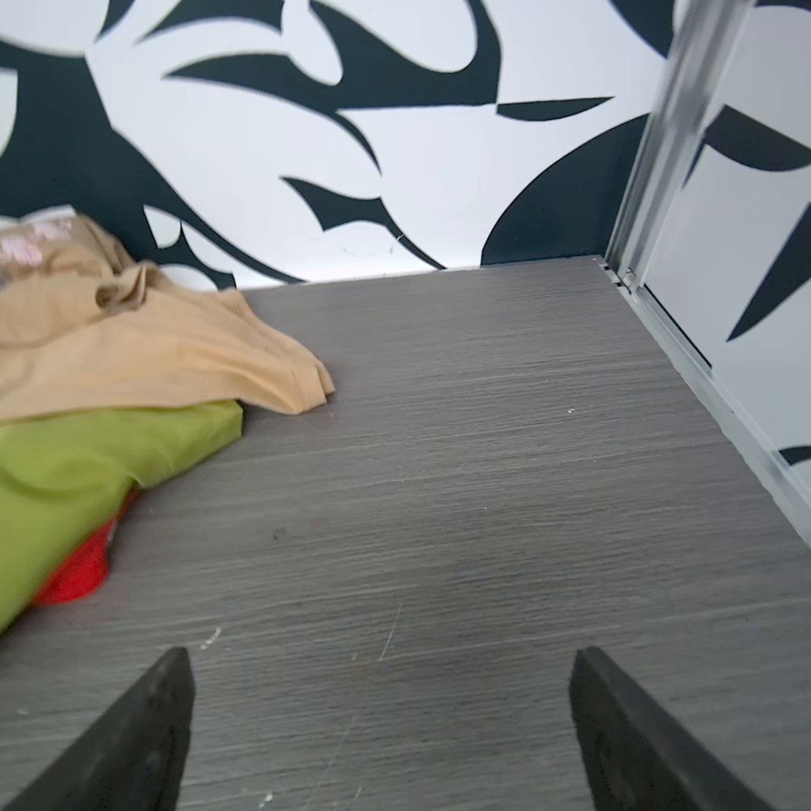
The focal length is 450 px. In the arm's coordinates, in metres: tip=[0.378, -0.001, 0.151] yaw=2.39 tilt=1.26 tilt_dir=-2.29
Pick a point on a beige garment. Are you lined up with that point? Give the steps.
Beige garment: at (88, 336)
Where the gripper would land, going straight down: (411, 787)
Gap right in the picture ≈ -0.208 m
Gap up in the picture ≈ 0.226 m
Picture right, in the arm's axes = (cos(yaw), sin(yaw)) = (cos(2.39), sin(2.39)) = (-0.731, 0.683)
Picture up, in the arm's axes = (-sin(yaw), cos(yaw)) = (-0.683, -0.731)
Move = gap right × picture right + gap up × picture up = -0.208 × (-0.731, 0.683) + 0.226 × (-0.683, -0.731) = (-0.002, -0.307) m
Goal = tip + move = (0.378, -0.001) + (-0.002, -0.307) = (0.376, -0.308) m
Length of the move = √((-0.002)² + (-0.307)²) = 0.307 m
Lined up (within 0.02 m)? 0.307 ≥ 0.02, so no
